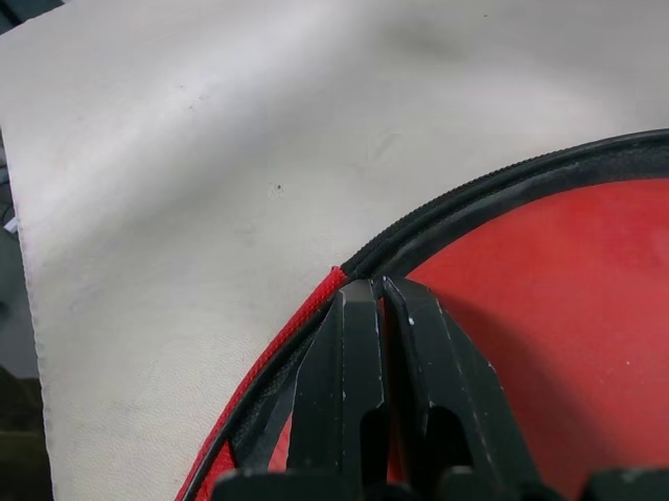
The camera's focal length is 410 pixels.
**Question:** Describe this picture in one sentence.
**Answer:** Black gripper fingers are at the edge of a round red item with black edging and a strip of red trim, which lies on a pale, slightly shiny surface.

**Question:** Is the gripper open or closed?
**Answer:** Nearly or fully closed

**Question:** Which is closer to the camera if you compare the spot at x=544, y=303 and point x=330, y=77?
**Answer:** spot at x=544, y=303

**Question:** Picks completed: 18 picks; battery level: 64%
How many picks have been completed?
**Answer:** 18 picks

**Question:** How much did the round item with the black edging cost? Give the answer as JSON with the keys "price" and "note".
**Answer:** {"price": null, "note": "The photo can't show what it cost."}

